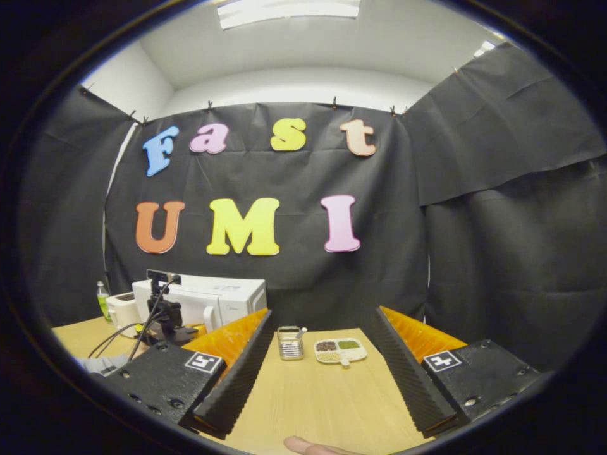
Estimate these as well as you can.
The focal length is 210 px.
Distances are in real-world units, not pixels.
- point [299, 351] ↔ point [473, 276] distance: 0.748 meters
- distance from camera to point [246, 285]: 0.673 meters
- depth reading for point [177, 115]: 1.000 meters
